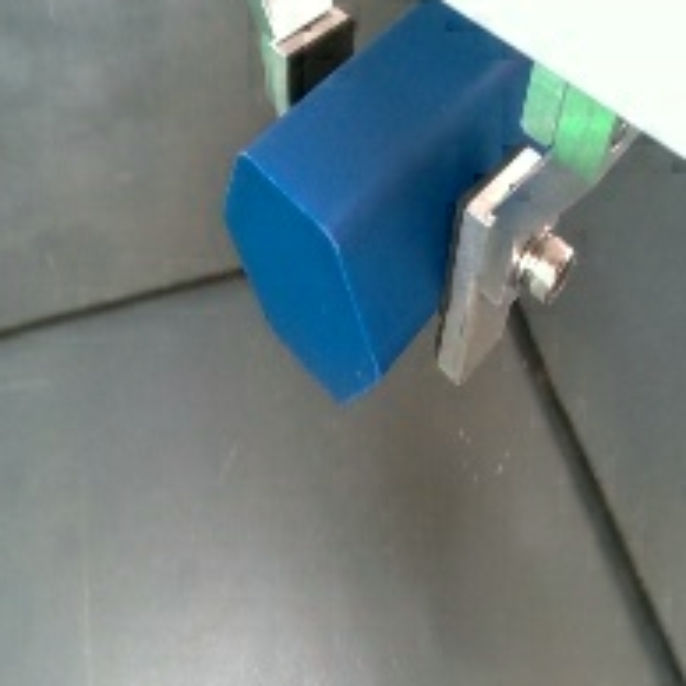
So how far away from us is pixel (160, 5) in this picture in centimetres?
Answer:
Pixel (160, 5) sits 30.3 centimeters from the camera.
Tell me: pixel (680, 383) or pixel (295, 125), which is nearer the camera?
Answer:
Between pixel (680, 383) and pixel (295, 125), the lens is nearest to pixel (295, 125).
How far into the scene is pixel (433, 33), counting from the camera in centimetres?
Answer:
Pixel (433, 33) is at a depth of 13.3 centimeters.
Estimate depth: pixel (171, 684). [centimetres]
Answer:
The depth of pixel (171, 684) is 23.9 centimeters.
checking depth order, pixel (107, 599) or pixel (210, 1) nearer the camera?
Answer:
Of the two, pixel (107, 599) and pixel (210, 1), the one nearest the camera is pixel (107, 599).
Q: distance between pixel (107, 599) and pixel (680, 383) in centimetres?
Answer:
A string stretched from pixel (107, 599) to pixel (680, 383) would measure 27.8 centimeters.
